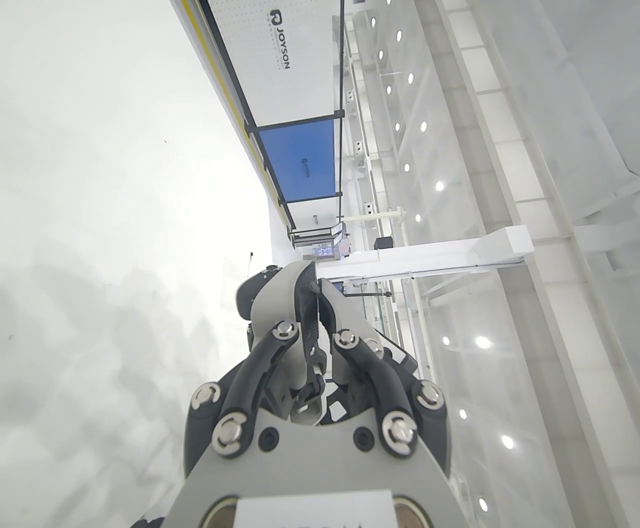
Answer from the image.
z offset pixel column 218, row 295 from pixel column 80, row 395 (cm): 22.0
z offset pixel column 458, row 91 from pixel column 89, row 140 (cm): 295.8
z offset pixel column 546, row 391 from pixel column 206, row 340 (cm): 187.5
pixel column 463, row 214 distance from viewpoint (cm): 314.4
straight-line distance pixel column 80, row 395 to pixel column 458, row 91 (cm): 461.1
